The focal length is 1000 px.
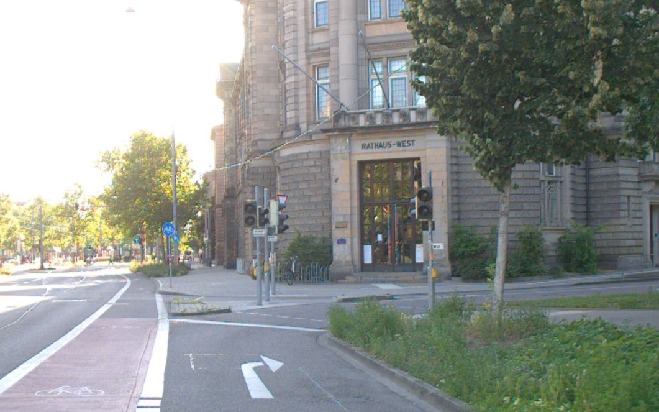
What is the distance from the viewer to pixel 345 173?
47.7m

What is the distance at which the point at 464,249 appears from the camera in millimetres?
45343

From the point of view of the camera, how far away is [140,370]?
1389 cm

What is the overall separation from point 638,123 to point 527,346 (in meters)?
12.6

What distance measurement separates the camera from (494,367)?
1215 cm

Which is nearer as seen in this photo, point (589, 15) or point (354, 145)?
point (589, 15)

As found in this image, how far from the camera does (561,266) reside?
46.7 m

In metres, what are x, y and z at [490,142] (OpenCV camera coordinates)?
(2.54, -0.95, 16.10)

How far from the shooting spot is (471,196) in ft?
155

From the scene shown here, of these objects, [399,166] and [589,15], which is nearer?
[589,15]

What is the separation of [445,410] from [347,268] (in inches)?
1447

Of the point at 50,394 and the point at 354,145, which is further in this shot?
the point at 354,145

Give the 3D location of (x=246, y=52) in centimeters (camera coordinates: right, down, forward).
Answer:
(-524, -922, 6372)

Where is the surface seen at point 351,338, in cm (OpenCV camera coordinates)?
(38, 216, 1720)

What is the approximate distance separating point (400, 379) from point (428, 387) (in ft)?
4.38

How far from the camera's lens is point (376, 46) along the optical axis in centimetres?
4943

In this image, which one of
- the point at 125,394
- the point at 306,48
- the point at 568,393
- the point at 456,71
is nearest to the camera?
the point at 568,393

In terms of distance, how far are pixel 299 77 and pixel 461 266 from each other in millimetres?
12896

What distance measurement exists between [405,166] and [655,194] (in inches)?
524

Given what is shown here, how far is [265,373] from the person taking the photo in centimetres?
1386

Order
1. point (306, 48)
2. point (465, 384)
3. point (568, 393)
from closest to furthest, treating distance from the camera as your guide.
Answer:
point (568, 393) → point (465, 384) → point (306, 48)

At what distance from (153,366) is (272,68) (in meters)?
44.4

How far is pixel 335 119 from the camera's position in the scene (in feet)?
157
